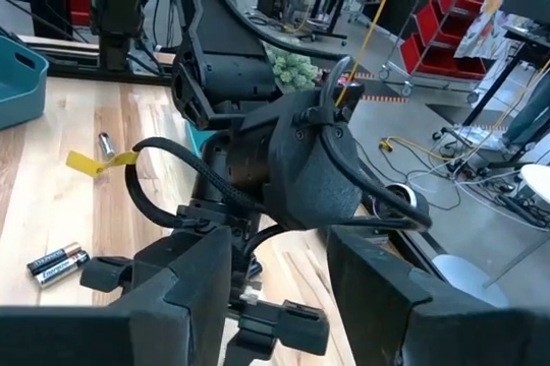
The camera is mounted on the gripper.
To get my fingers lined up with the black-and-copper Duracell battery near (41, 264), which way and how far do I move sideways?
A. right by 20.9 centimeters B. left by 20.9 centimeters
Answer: B
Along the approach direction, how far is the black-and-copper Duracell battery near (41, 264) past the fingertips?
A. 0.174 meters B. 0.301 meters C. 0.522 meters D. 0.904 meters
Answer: A
